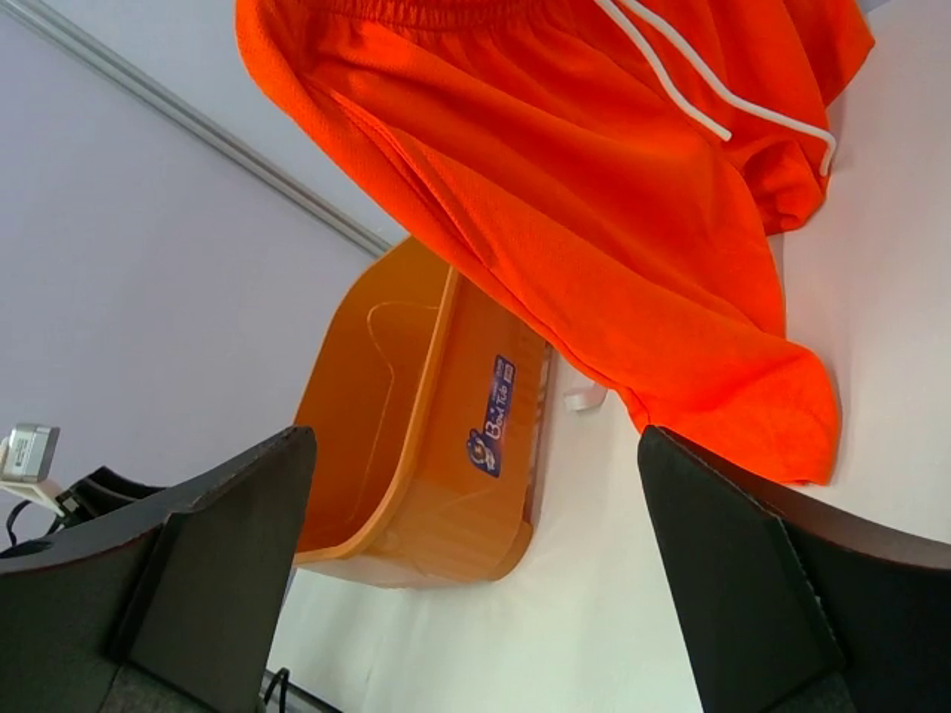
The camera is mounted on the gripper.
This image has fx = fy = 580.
Is the white drawstring located at (761,112) left or right of the robot hand?
Answer:
Right.
From the fingertips, how far forward (along the gripper axis) is the white drawstring located at (761,112)?
Answer:
32.5 centimeters.
